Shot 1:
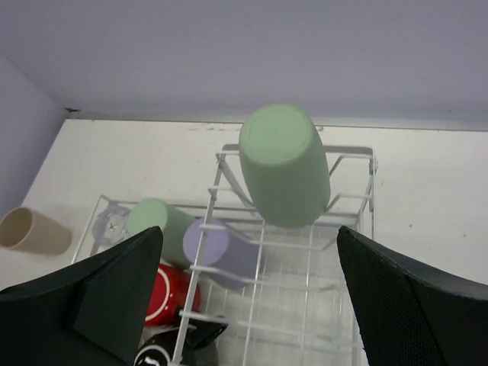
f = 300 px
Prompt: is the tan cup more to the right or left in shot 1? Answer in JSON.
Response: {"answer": "left"}

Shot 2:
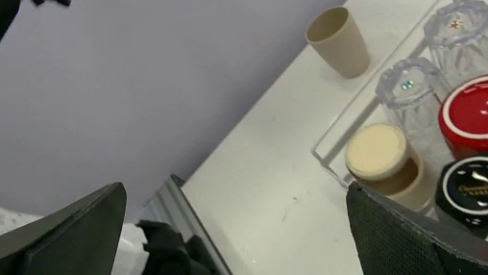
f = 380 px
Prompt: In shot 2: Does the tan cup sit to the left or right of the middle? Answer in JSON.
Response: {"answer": "right"}

